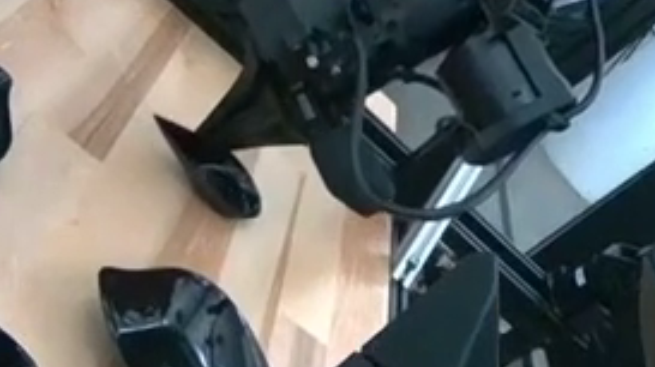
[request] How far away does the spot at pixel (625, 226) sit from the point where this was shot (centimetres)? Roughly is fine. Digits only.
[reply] 282
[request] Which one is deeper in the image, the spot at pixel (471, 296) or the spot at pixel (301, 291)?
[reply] spot at pixel (301, 291)
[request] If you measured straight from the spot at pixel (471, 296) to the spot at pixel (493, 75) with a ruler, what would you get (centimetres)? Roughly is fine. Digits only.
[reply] 35
